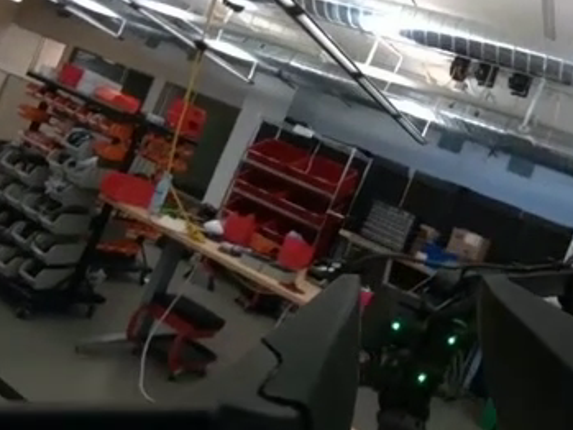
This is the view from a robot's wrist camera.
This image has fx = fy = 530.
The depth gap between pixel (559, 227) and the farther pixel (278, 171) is 2.2 feet.
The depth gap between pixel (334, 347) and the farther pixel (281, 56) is 17.2 feet.
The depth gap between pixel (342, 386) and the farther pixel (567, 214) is 14.2 feet.
